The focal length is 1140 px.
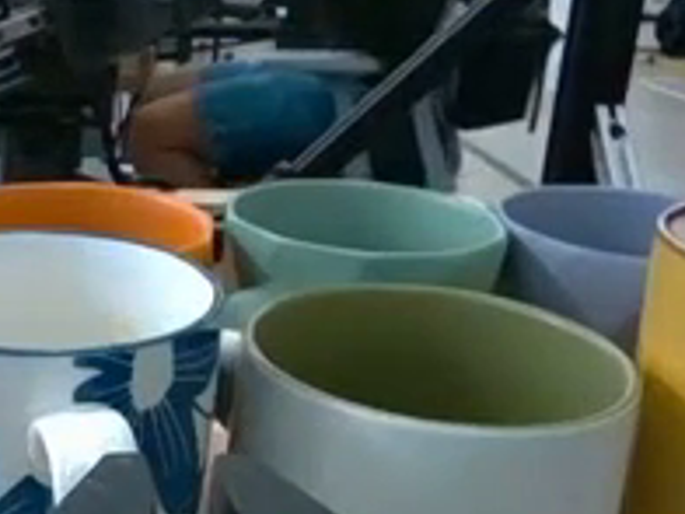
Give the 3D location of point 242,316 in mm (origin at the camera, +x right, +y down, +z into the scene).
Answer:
(-30, 17, 335)

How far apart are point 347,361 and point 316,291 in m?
0.022

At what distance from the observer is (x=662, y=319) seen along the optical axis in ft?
1.007

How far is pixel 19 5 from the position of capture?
0.554 metres

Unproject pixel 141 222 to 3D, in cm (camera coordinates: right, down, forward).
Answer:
(-6.8, -1.2, 38.0)

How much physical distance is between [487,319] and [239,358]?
0.281 ft

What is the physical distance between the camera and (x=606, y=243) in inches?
16.54

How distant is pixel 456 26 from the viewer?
779mm

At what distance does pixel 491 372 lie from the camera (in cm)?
34.2

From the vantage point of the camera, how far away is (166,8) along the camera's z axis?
525 mm

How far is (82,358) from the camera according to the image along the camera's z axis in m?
0.223

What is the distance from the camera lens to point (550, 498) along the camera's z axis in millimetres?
253

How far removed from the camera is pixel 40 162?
0.706 metres

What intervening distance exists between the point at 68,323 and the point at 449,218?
0.527 ft

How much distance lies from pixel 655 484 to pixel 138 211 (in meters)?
0.179

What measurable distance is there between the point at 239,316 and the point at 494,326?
0.072m

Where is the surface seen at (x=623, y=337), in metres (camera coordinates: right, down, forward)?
(0.080, 0.024, 0.357)

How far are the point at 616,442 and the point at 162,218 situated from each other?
171mm
